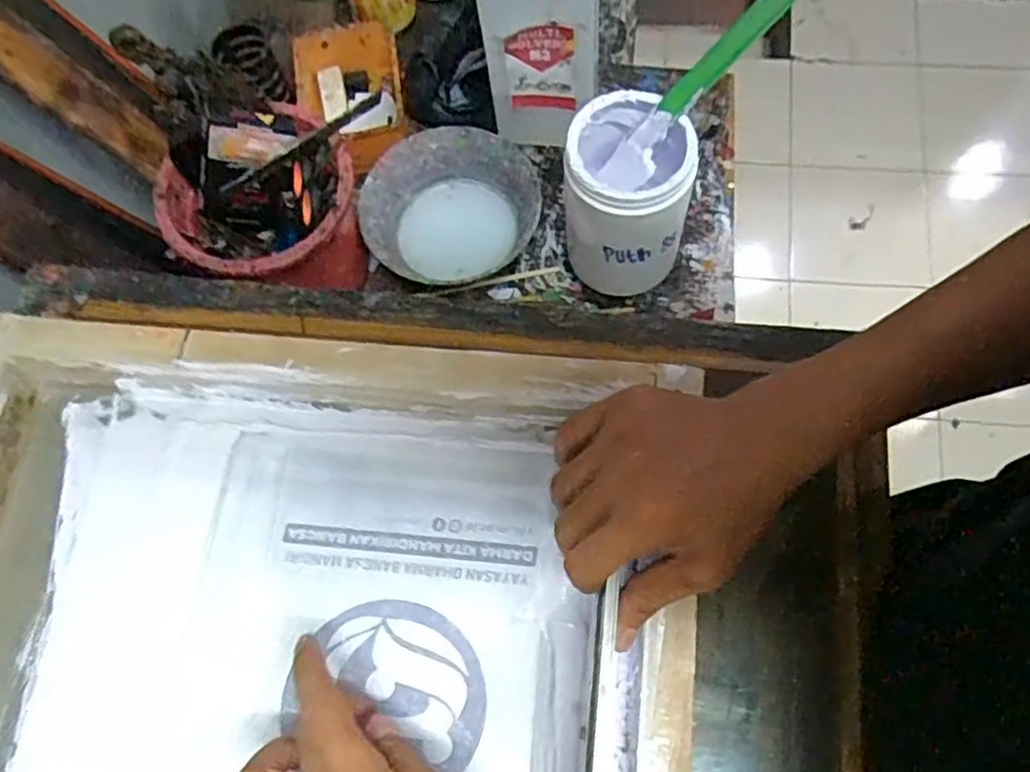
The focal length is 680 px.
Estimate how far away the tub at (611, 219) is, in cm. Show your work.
Opposite edges: (630, 90), (630, 299)
Physical span ≈ 17.7 cm
Span in pixels = 299 - 90 = 209 px
Depth = focal length * physical span / span in pixels = 680 * 17.7 / 209 = 57.6 cm
